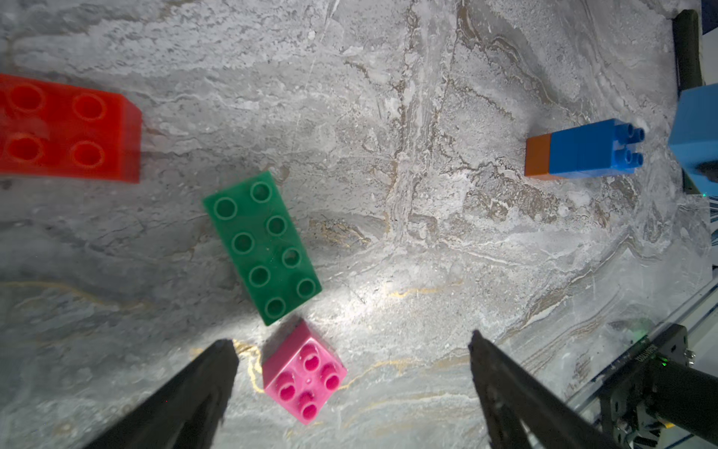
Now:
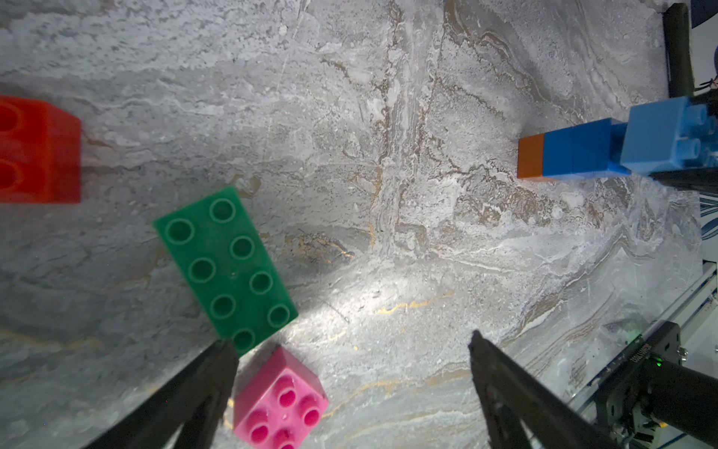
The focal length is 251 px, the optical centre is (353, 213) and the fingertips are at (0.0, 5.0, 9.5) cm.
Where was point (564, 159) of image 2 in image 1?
[569, 157]
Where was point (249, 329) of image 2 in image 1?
[281, 298]
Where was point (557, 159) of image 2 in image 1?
[562, 157]
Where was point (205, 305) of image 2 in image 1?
[244, 275]
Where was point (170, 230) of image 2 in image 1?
[218, 207]
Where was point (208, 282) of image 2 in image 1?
[248, 254]
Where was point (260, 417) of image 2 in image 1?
[288, 378]
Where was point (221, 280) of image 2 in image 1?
[258, 253]
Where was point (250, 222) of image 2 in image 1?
[283, 204]
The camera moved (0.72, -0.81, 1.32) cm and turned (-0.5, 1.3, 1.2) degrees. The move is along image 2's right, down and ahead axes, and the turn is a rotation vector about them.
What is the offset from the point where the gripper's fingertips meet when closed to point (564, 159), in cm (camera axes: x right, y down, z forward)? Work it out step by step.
Same point in image 1: (569, 157)
Lens distortion: small
With the camera's turn undone = (569, 157) rotated by (0.5, -1.3, -1.2) degrees = (558, 151)
Disparity in y = 151 - 159 = -8 px, too small to triangulate
Estimated depth ≈ 18.0 cm
Right of the camera ≈ 15.2 cm
Down from the camera ≈ -3.6 cm
From the fingertips = (right, down, depth) - fingertips = (15.2, -3.6, 18.0) - (0.0, 5.0, 9.5) = (15.2, -8.6, 8.5) cm
If I closed now, would that point be between the fingertips? no
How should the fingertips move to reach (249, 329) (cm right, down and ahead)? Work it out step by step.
Same point in image 1: (281, 298)
Lens distortion: small
With the camera's turn undone = (281, 298) rotated by (0.5, -1.3, -1.2) degrees = (277, 298)
Disparity in y = 298 - 329 = -31 px
Pixels from centre = 298 - 213 = 85 px
Depth = (focal length * move down - pixels from centre * move ahead) / disparity = (251 * (-0.81) - 85 * 1.32) / (-31) = (-203.31 - 112.2) / (-31) = -315.51 / (-31) = 10.2 cm
Right of the camera ≈ -4.2 cm
Down from the camera ≈ 4.4 cm
From the fingertips = (right, down, depth) - fingertips = (-4.2, 4.4, 10.2) - (0.0, 5.0, 9.5) = (-4.2, -0.6, 0.7) cm
If I closed now, would that point be between the fingertips? maybe
